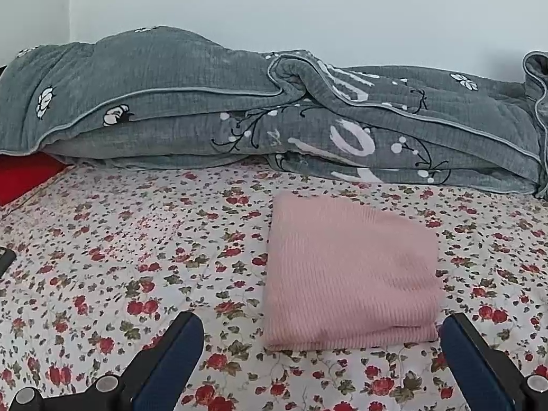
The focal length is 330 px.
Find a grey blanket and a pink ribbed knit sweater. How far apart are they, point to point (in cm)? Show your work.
Grey blanket: pixel (158, 97), depth ≈ 56.1 cm
Pink ribbed knit sweater: pixel (349, 269), depth ≈ 34.1 cm
Gap across the image ≈ 47.4 cm
Depth gap = 56.1 - 34.1 = 22.0 cm
Distance = sqrt(gap across the image^2 + depth gap^2) = sqrt(47.4^2 + 22.0^2) = 52.3 cm
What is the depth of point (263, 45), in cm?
82.3
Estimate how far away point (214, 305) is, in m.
0.355
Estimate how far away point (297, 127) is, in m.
0.615
